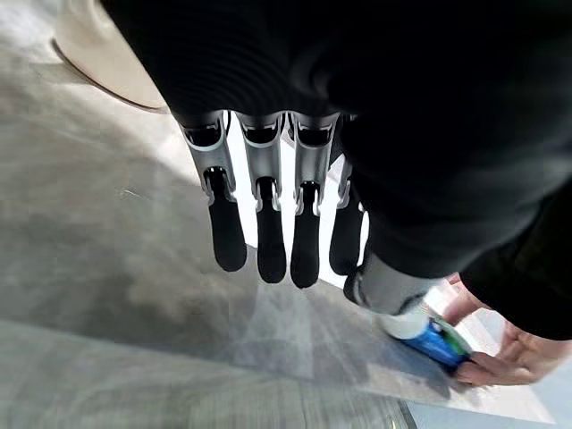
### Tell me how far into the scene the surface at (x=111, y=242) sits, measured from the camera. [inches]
The surface at (x=111, y=242) sits about 5.4 in away.

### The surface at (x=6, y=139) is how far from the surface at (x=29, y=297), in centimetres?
They're about 9.2 cm apart.

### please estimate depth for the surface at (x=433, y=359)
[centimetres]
The surface at (x=433, y=359) sits about 32.4 cm away.

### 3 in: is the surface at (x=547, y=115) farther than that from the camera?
Nope

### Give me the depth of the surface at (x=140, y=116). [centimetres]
Roughly 22.1 cm from the viewpoint.

